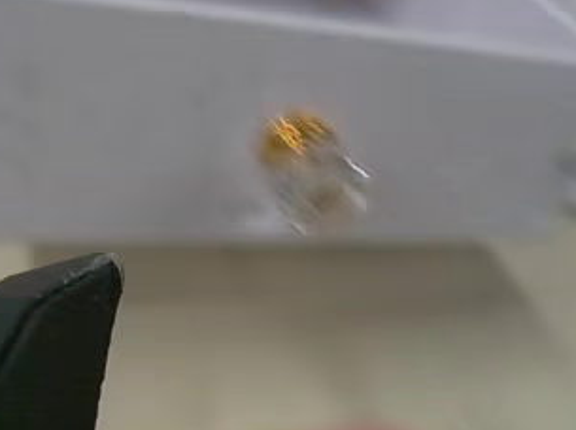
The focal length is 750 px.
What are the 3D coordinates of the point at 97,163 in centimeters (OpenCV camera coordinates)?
(-3.6, -1.0, 14.1)

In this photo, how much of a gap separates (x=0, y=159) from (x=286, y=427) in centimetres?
11.4

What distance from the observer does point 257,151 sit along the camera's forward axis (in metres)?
0.147

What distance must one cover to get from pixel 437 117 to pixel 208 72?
0.051 meters

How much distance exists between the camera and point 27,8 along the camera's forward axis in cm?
12.0

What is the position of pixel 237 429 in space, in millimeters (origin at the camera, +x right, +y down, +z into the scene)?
(-14, 59, 206)

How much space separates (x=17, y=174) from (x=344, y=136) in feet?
0.207

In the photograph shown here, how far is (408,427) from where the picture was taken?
8.67 inches

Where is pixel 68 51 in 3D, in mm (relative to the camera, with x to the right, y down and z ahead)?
(-37, -28, 126)

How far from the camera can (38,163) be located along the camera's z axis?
13.8 cm

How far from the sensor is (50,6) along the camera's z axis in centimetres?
12.1

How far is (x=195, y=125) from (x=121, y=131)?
14 millimetres

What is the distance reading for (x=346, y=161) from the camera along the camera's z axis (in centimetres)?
15.1

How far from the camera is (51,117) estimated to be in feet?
0.437

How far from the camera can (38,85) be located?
0.129 metres

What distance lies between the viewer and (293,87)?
0.141 metres

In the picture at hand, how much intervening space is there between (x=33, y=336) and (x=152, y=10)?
2.76 inches

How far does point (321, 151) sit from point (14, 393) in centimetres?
9.0
